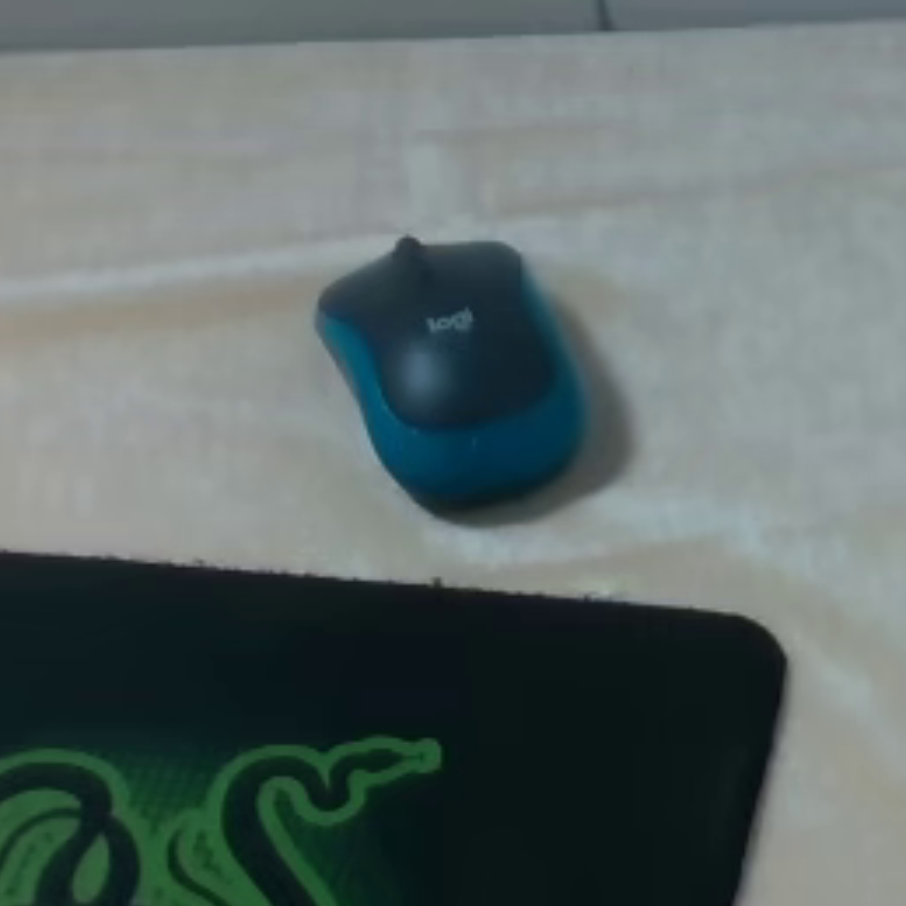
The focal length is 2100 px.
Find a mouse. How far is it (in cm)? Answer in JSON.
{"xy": [446, 337], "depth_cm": 51.0}
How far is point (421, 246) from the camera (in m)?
0.55
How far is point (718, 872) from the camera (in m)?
0.45
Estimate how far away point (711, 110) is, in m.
0.63
